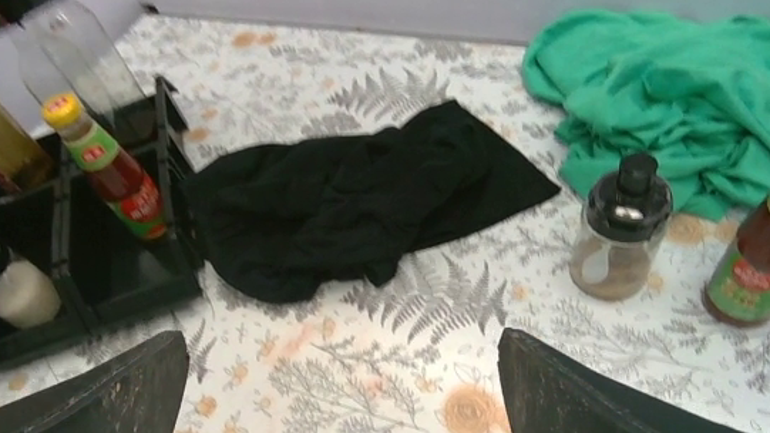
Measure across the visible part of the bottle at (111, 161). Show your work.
True size ≈ 4.5 cm
Opposite edges: (90, 182), (124, 150)
Apparent size = √((124 - 90)² + (182 - 150)²) = 47 px
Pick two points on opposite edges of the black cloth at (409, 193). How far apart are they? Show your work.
True size ≈ 35.6 cm
Opposite edges: (203, 242), (533, 165)
Apparent size = √((533 - 203)² + (242 - 165)²) = 339 px
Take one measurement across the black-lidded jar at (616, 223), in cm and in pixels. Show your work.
True size ≈ 5.9 cm
Opposite edges: (583, 212), (661, 239)
Apparent size = √((661 - 583)² + (239 - 212)²) = 83 px
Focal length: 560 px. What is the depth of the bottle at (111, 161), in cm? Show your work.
Distance = focal length · true size / apparent size = 560 · 4.5 / 47 = 53.6 cm
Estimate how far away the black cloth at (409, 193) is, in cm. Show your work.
Distance = focal length · true size / apparent size = 560 · 35.6 / 339 = 58.8 cm
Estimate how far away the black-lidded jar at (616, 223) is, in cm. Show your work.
Distance = focal length · true size / apparent size = 560 · 5.9 / 83 = 39.8 cm
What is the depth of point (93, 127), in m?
0.510
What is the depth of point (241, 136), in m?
0.716
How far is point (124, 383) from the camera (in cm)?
10.7
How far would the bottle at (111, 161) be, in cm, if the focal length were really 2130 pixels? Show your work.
Distance = focal length · true size / apparent size = 2130 · 4.5 / 47 = 203.9 cm
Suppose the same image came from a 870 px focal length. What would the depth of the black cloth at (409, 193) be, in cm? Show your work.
Distance = focal length · true size / apparent size = 870 · 35.6 / 339 = 91.4 cm
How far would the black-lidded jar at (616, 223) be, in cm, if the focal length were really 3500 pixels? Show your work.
Distance = focal length · true size / apparent size = 3500 · 5.9 / 83 = 248.8 cm
